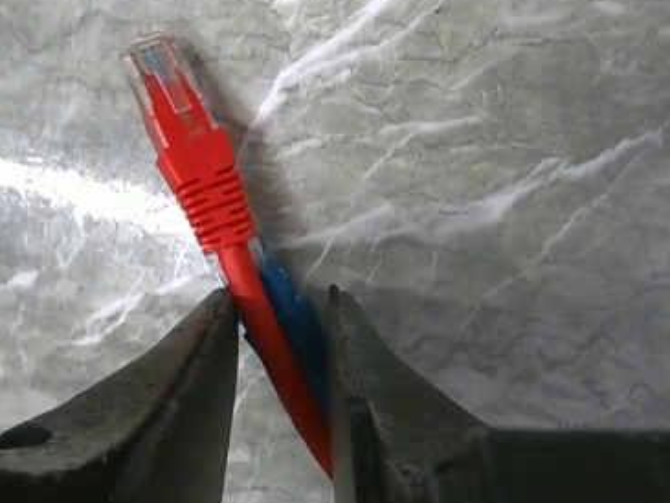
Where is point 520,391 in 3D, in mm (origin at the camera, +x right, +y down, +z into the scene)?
(38, 29, 151)

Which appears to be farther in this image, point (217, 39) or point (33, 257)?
point (33, 257)

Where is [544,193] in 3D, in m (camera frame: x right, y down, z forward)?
(0.040, -0.011, 0.139)

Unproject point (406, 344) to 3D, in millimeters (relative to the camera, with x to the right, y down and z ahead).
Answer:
(15, 19, 153)

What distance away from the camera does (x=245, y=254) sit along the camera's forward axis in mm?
138

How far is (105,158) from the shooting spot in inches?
6.01

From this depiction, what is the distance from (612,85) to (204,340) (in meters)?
0.085

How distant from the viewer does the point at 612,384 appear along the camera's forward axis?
0.484 ft

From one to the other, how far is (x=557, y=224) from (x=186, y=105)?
7.5 cm

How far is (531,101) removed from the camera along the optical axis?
0.134 metres

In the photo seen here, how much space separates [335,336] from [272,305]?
0.022 m

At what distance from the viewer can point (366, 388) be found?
0.306 ft

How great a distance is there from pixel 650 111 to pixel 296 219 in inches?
2.75

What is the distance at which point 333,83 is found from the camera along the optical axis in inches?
5.50

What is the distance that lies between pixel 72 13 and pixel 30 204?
0.143 ft

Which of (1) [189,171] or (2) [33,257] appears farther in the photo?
(2) [33,257]

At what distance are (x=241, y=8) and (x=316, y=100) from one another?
0.023m

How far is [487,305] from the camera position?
0.483 ft

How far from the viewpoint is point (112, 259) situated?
16.0cm

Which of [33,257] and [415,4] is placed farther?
[33,257]

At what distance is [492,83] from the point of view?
135mm
